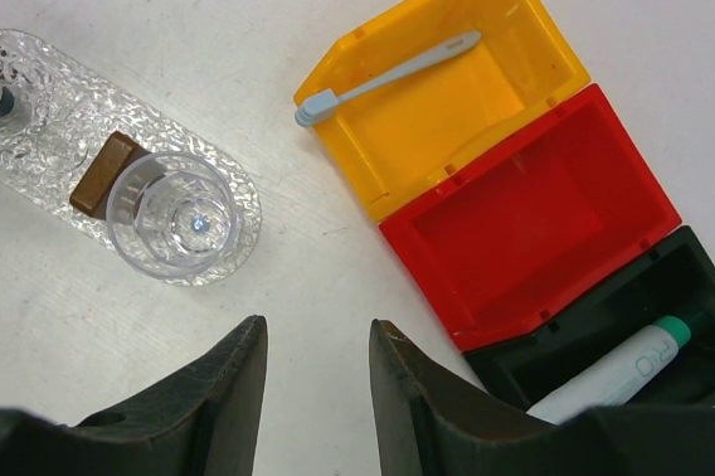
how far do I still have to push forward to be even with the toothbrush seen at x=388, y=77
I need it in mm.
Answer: 278 millimetres.
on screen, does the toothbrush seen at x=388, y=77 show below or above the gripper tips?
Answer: Above.
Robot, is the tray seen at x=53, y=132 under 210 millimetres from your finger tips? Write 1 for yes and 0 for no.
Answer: 0
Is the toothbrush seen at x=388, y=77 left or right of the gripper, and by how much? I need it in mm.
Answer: Right 51 millimetres.
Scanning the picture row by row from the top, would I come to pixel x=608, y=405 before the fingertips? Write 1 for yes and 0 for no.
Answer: 0.
